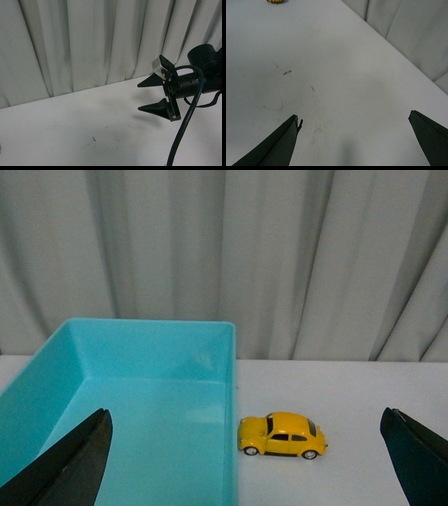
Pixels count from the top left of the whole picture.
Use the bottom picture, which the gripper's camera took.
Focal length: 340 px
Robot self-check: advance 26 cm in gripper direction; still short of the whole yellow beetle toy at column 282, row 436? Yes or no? no
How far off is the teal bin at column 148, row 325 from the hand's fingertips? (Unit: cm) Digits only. 38.3
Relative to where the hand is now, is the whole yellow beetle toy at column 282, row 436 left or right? right
